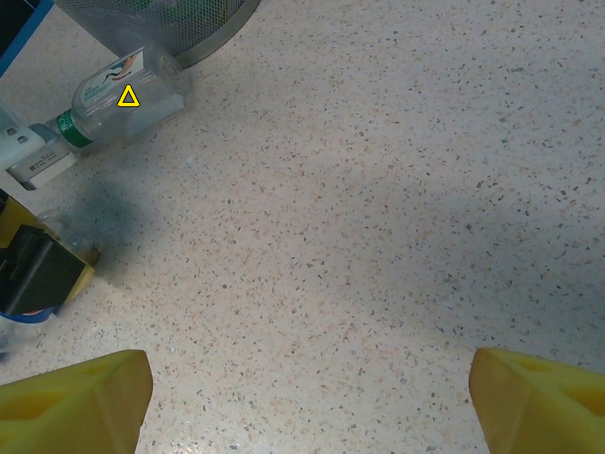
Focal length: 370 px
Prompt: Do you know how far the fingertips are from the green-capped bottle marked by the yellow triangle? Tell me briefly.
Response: 13.4 inches away.

